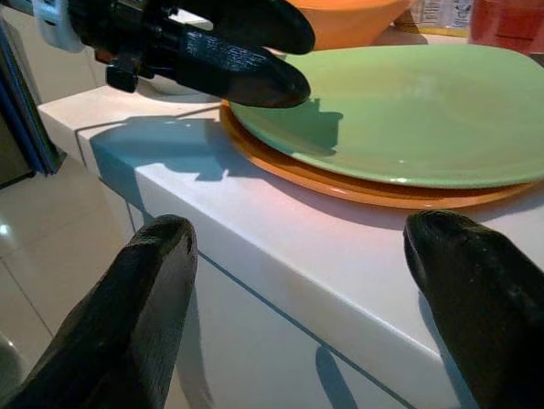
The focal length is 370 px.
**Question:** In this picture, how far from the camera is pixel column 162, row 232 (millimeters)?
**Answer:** 85 mm

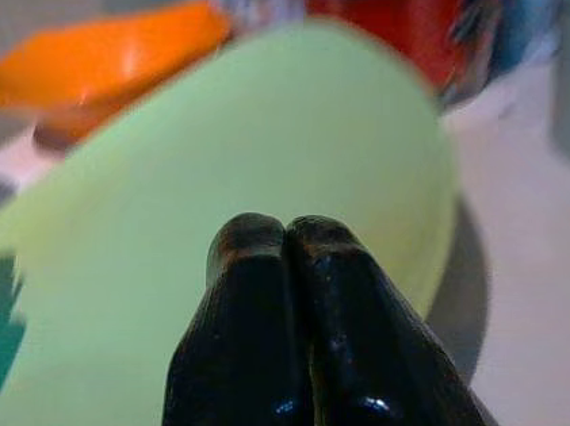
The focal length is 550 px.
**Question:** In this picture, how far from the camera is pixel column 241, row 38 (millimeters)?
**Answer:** 441 mm

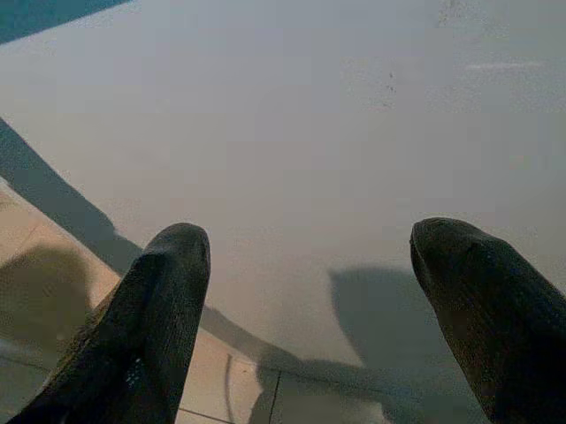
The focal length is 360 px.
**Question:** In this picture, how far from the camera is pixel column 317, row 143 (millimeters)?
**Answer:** 182 mm

